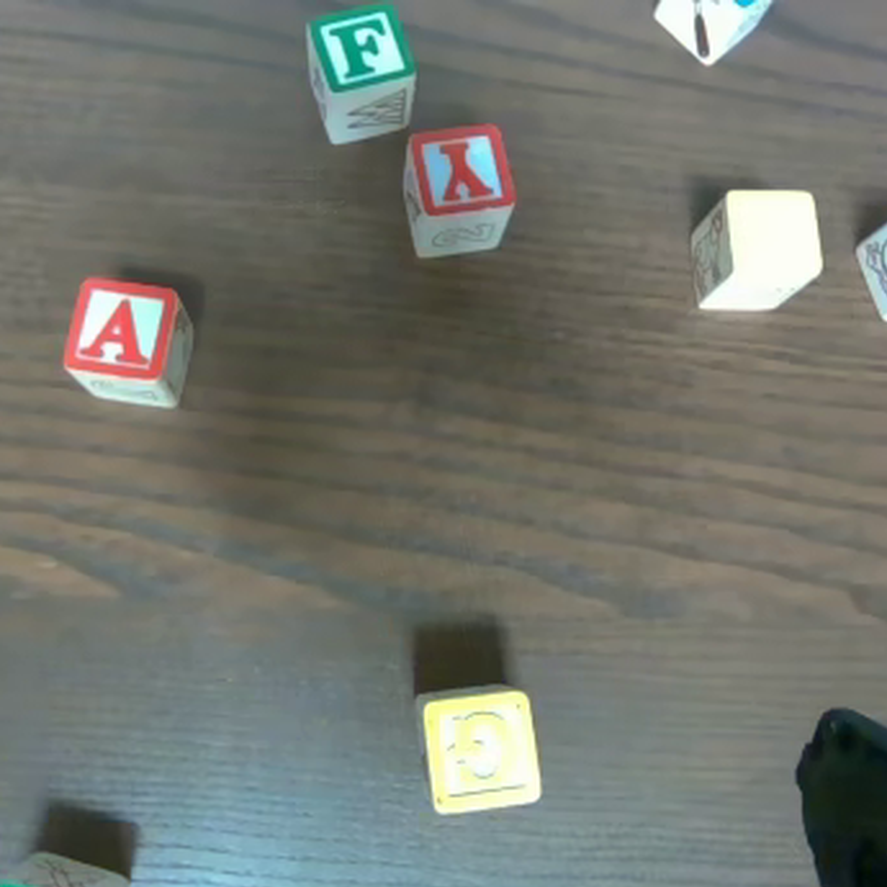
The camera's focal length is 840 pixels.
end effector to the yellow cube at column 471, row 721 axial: 107 mm
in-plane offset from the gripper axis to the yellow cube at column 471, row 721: 25 mm to the right / 95 mm down
